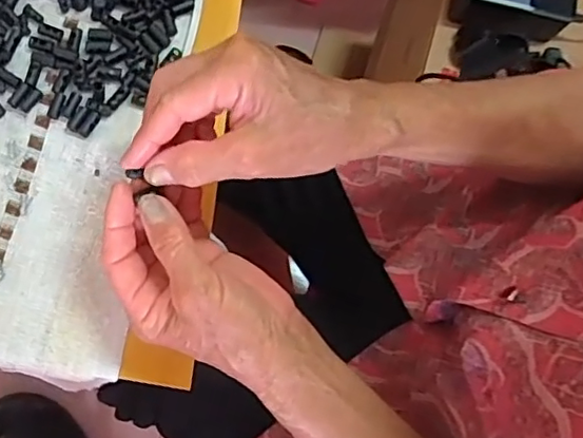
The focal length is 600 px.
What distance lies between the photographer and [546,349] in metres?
0.36

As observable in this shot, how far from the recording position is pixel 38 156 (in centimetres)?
39.8

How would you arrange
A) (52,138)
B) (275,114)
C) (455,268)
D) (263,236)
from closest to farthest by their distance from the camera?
(275,114), (52,138), (455,268), (263,236)

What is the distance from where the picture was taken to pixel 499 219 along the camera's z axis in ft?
1.63

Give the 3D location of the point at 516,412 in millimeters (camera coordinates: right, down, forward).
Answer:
(111, 100, 348)

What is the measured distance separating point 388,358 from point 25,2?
14.87 inches

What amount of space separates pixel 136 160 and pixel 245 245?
26.5cm

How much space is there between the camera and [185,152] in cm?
32.1

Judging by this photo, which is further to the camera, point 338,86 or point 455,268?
point 455,268

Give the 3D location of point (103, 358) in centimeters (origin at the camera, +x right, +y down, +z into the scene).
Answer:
(-12.2, 9.1, 37.5)

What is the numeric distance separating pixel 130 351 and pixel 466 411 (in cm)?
21.2

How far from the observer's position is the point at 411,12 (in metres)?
0.88

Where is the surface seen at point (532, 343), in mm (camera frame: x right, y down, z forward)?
(125, 68, 369)

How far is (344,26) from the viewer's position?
1.07m

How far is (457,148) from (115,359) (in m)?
0.24

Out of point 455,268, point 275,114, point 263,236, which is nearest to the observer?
point 275,114

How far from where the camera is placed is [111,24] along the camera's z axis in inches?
17.09

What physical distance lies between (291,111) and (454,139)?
0.11 metres

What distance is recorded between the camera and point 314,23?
3.475 ft

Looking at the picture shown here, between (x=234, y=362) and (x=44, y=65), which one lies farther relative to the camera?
(x=44, y=65)

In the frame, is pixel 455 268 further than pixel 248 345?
Yes

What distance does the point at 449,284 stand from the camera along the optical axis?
0.46 metres

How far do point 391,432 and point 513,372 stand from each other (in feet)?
0.25
